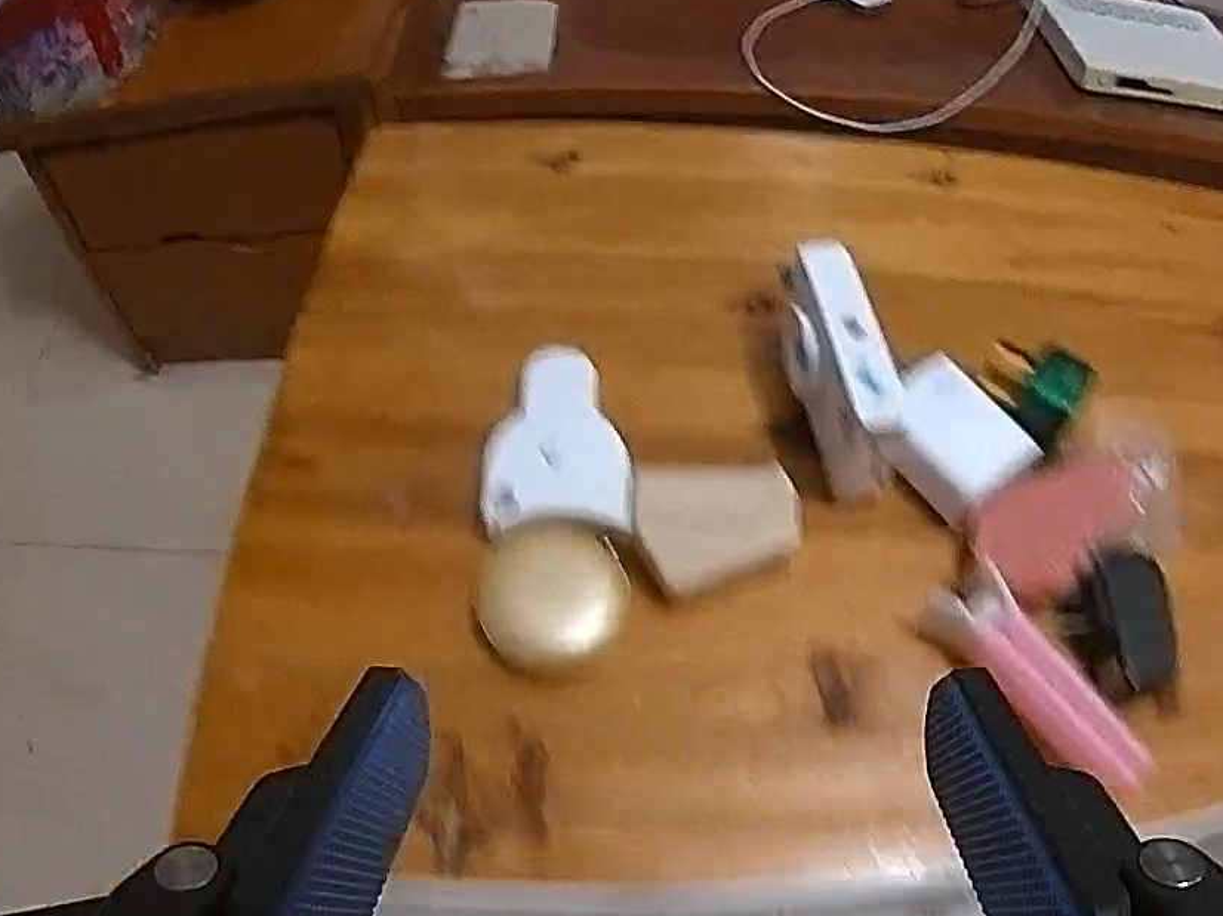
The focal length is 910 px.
<question>If the robot picked up the gold compact, which horizontal direction would it need to carry it to reach the pink comb?</question>
<answer>Right</answer>
<question>in the frame, does the beige box at pixel (720, 530) sit left or right of the pink case at pixel (1060, 520)?</question>
<answer>Left</answer>
<question>The gold compact stays where it is. Does the white adapter need to be moved left or right to reach it?</question>
<answer>Left</answer>
<question>Imagine someone sliding the black charger over to the gold compact. Right or left, in the image?</question>
<answer>Left</answer>
<question>Looking from the white adapter in the image, is the gold compact up or down?</question>
<answer>Down</answer>
<question>Is the width of the beige box at pixel (720, 530) larger than 40 millimetres?</question>
<answer>Yes</answer>
<question>With the gripper camera view in mind, would the gold compact be narrower than 23 millimetres?</question>
<answer>No</answer>
<question>Relative to the photo, should the pink comb be pushed down or up so it arrives at the pink case at pixel (1060, 520)?</question>
<answer>Up</answer>
